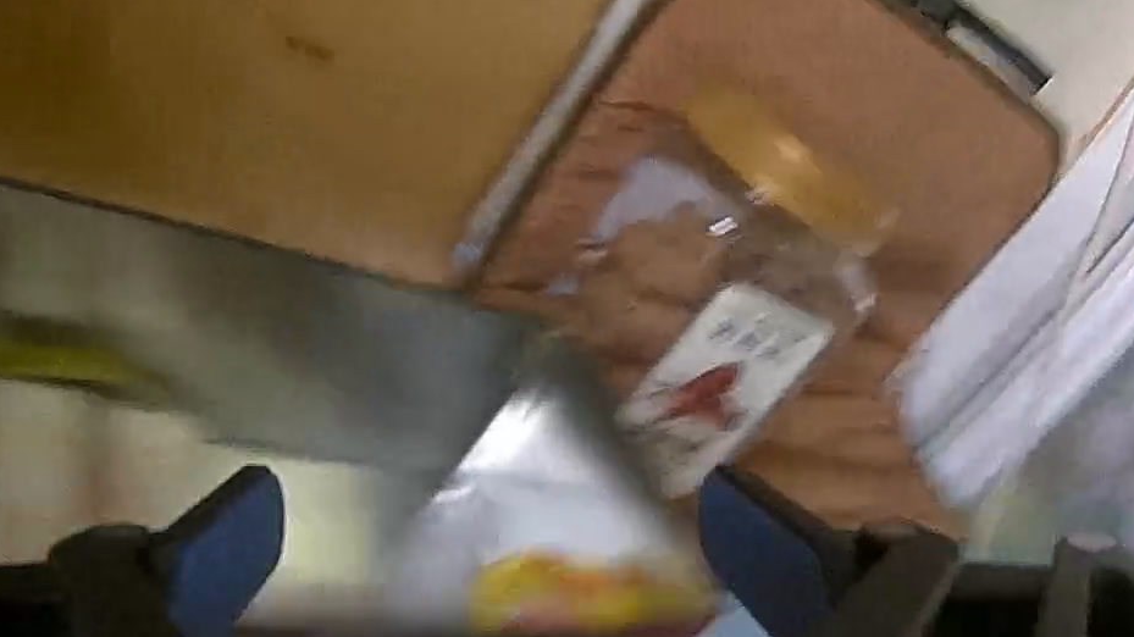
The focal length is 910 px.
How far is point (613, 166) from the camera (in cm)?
39.2
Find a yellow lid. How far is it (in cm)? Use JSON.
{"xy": [783, 172], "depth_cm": 31.6}
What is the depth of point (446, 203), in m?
0.399
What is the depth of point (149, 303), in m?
0.251
